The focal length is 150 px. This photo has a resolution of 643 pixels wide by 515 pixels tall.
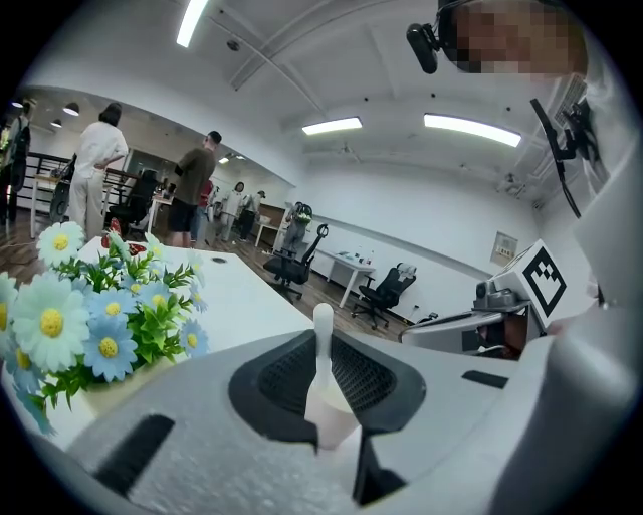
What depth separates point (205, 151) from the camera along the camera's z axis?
3.820 ft

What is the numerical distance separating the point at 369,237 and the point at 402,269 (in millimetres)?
988

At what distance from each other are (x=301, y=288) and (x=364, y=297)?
4.101 ft

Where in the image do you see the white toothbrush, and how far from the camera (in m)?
(323, 342), 0.098 m

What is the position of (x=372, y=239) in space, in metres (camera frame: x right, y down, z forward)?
(1.045, -0.366, 3.076)

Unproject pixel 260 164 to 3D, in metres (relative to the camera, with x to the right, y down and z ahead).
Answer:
(-1.543, -2.329, 3.301)

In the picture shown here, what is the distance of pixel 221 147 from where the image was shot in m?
2.605

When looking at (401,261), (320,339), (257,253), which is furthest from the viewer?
(257,253)

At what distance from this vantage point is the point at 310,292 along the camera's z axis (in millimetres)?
2662

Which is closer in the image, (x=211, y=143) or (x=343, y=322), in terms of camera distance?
(x=211, y=143)

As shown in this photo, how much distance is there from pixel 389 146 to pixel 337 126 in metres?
1.244

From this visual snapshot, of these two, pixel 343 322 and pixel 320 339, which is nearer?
pixel 320 339

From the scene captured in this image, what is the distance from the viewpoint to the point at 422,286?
2.486m

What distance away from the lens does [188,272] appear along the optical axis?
106 millimetres

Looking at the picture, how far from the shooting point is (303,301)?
7.354 ft

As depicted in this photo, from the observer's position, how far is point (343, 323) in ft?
6.656

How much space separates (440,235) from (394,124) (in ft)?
7.144

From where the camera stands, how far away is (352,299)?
2.978m
